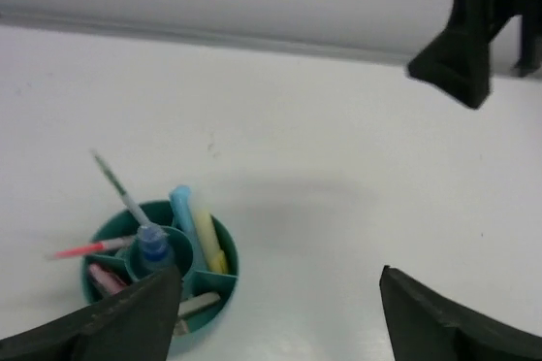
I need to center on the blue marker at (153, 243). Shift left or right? Left.
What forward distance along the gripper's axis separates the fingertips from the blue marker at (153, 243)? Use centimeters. 11.5cm.
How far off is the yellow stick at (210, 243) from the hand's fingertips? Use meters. 0.257m.
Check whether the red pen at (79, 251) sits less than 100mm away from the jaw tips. No.
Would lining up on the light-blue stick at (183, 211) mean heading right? No.
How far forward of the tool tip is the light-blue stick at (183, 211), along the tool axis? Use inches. 7.0in.
